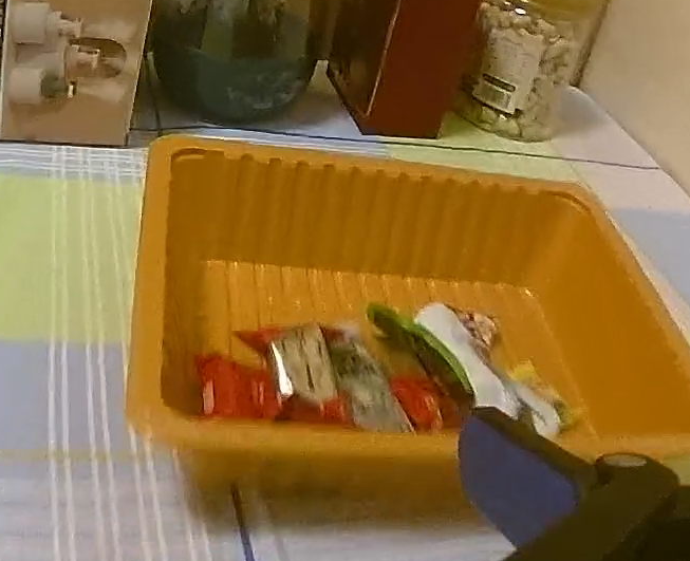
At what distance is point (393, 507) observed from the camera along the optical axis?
33.8cm

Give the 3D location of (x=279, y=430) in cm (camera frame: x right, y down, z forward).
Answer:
(-2.2, 5.3, 27.5)

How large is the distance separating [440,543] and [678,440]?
113 mm

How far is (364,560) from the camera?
31.4cm

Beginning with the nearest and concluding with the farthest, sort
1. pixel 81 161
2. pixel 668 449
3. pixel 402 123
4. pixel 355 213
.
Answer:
pixel 668 449 < pixel 355 213 < pixel 81 161 < pixel 402 123

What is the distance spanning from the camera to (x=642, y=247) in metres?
0.573

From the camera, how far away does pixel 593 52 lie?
79.0 cm

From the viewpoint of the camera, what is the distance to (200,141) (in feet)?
1.371

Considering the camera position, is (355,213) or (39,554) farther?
(355,213)

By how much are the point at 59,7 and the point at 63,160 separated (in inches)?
3.97

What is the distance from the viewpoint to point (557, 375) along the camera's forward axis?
436 mm

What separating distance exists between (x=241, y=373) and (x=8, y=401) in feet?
0.345

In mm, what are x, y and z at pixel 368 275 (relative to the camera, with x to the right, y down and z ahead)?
(14, -3, 464)

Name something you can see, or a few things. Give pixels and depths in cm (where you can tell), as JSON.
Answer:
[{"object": "teal glass jar", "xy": [241, 7]}, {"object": "orange plastic tray", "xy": [331, 208], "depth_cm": 44.2}, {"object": "dark red carton", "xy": [399, 29], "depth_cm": 54.9}, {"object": "white box", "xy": [3, 29], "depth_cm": 43.0}]

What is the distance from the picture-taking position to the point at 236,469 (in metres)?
0.307

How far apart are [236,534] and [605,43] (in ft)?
2.146

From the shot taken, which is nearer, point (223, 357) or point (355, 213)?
point (223, 357)

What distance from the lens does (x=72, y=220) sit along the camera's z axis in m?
0.439
